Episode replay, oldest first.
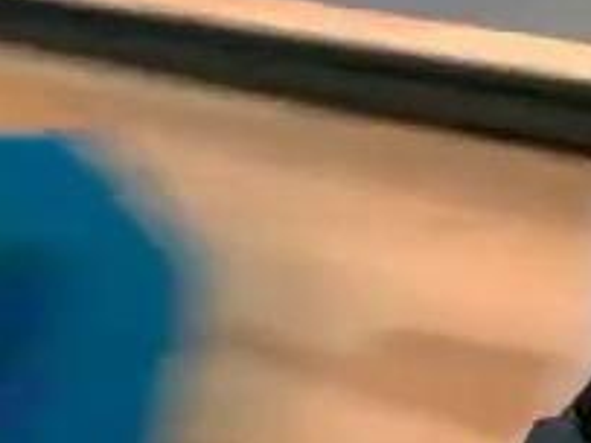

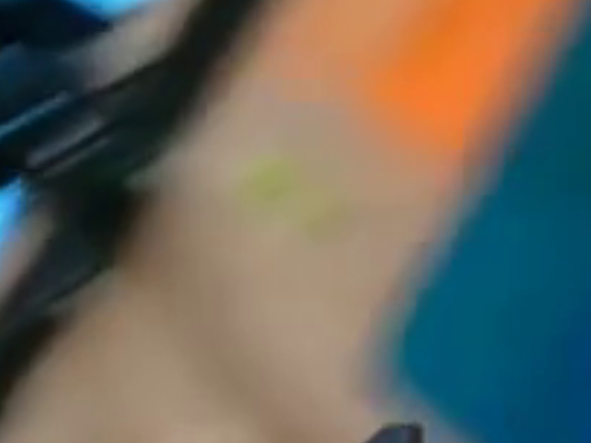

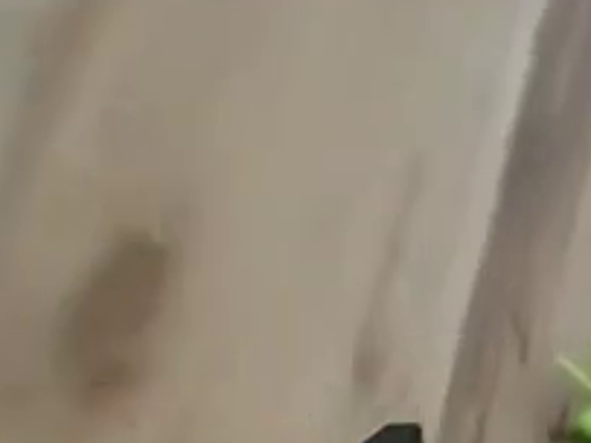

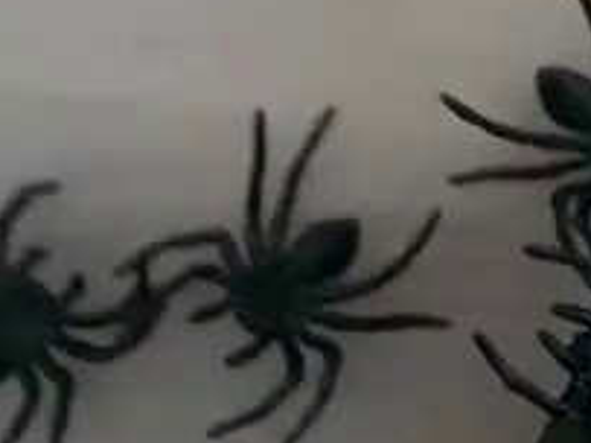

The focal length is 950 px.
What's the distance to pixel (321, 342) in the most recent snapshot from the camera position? about 10.5 centimeters
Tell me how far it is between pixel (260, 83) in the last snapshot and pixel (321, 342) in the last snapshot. about 2.8 centimeters
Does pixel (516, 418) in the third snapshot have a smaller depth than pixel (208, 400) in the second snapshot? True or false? true
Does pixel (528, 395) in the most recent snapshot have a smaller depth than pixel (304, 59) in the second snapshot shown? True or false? true
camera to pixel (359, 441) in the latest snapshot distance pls about 10.6 centimeters
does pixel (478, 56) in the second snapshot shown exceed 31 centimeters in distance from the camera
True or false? true
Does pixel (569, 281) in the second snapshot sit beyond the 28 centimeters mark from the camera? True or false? true
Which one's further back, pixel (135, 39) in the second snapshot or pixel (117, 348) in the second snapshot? pixel (135, 39) in the second snapshot
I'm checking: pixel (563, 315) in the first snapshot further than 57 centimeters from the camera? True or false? false
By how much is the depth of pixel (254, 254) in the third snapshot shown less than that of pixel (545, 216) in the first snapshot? 11.4 centimeters
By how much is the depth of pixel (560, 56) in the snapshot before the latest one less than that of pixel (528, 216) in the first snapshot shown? 11.3 centimeters
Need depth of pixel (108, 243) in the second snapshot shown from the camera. about 70.2 centimeters
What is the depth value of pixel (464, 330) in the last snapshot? about 10.3 centimeters
